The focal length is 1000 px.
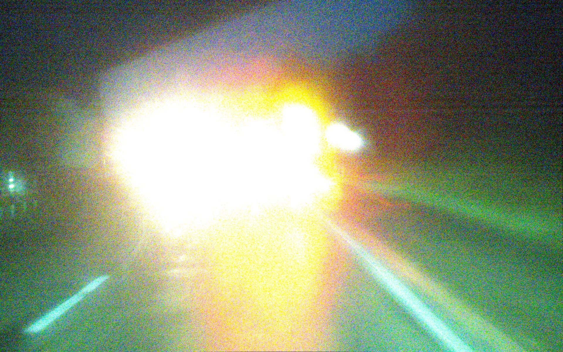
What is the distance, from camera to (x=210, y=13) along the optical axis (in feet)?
93.5

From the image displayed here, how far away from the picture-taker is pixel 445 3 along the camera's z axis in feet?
120

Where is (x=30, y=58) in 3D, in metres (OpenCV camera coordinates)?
(-9.99, -4.54, 40.35)

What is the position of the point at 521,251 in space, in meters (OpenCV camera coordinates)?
(3.44, 1.12, 14.29)

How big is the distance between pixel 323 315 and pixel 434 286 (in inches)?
71.3

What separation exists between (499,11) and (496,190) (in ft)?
28.4

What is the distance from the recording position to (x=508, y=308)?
9095 mm

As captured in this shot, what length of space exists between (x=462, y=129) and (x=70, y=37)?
66.8 ft

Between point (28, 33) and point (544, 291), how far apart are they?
2633 centimetres

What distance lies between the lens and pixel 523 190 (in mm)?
24766

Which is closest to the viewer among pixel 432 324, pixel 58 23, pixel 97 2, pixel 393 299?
pixel 432 324

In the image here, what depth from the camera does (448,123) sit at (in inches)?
1901

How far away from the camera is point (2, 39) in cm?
3611

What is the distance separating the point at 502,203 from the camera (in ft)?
76.2

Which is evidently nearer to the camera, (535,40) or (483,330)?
(483,330)

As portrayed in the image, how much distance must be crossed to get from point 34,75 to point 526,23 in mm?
20133

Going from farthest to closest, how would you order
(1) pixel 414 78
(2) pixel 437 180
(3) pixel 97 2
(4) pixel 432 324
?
(1) pixel 414 78, (2) pixel 437 180, (3) pixel 97 2, (4) pixel 432 324

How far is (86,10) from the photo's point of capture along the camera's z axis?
99.9ft

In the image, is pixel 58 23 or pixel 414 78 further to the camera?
pixel 414 78

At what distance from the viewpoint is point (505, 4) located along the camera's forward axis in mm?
33801

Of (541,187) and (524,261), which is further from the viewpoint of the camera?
(541,187)

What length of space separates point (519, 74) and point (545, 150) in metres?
5.71

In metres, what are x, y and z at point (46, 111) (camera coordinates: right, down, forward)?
(-15.05, -3.93, 64.92)
